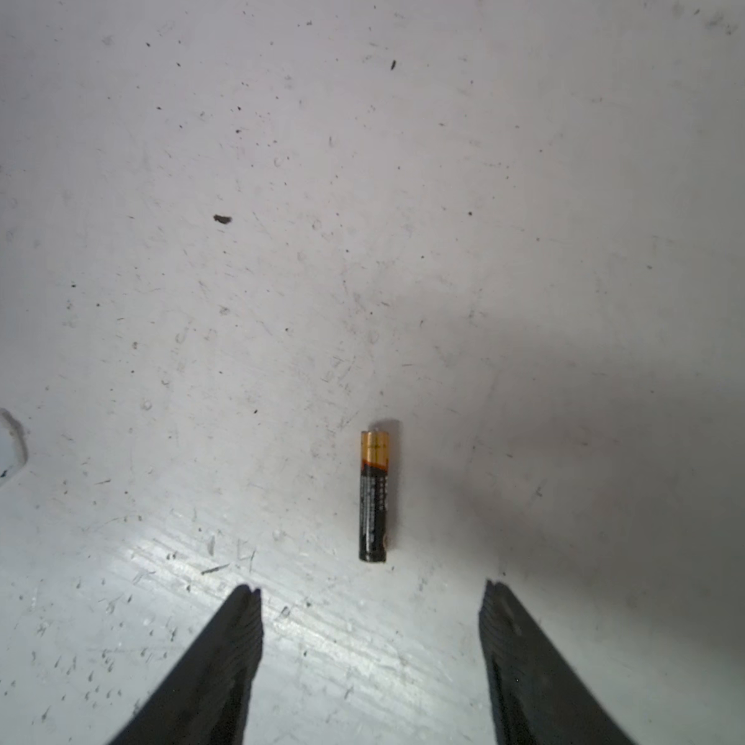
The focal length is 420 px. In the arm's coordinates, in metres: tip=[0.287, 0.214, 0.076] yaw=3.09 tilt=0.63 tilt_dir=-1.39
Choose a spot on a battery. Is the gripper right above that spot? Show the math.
Battery: pixel (375, 441)
Going straight down, the gripper lands at: (395, 536)
Offset right in the image ≈ -0.006 m
Offset up in the image ≈ 0.033 m
Image right, in the arm's axes = (cos(yaw), sin(yaw)) = (cos(3.09), sin(3.09)) = (-0.999, 0.052)
Image up, in the arm's axes = (-sin(yaw), cos(yaw)) = (-0.052, -0.999)
Move = offset right * image right + offset up * image up = -0.006 * (-0.999, 0.052) + 0.033 * (-0.052, -0.999) = (0.004, -0.033) m
New position = tip + move = (0.287, 0.214) + (0.004, -0.033) = (0.291, 0.181) m
Distance to move = sqrt(0.004^2 + (-0.033)^2) = 0.033 m
Lined up (within 0.02 m)? 0.033 >= 0.02, so no
